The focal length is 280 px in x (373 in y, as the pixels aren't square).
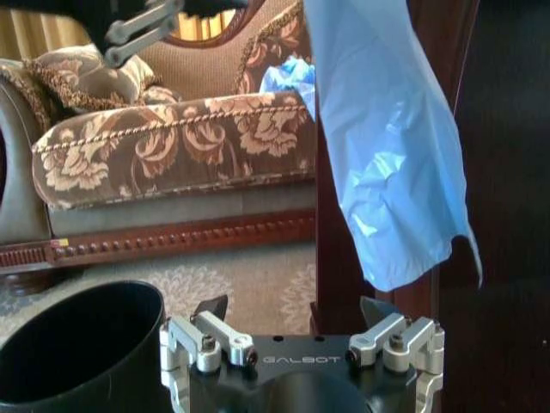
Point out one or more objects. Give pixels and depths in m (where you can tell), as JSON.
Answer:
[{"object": "bin", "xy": [77, 343], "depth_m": 0.498}, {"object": "bag", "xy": [387, 155]}]

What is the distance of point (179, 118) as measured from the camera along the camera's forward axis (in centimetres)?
88.7

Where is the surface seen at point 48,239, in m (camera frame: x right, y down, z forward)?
(-0.802, 0.073, 0.965)

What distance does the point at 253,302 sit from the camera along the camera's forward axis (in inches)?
35.77

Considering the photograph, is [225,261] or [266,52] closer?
[225,261]

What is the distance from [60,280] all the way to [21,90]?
1.714 feet

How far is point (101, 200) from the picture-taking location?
89.0 centimetres

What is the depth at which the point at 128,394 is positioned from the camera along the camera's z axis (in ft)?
1.222

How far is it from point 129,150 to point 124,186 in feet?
0.286

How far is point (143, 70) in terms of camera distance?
144.3cm

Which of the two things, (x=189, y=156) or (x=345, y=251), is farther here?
(x=189, y=156)

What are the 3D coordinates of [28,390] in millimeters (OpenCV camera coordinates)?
(-375, 201, 418)

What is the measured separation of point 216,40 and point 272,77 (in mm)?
687

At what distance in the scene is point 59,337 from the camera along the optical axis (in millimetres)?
474

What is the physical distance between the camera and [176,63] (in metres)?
1.638

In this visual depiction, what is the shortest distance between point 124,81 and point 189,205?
46.3 cm

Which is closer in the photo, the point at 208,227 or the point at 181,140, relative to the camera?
the point at 181,140

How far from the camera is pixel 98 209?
95.1 centimetres
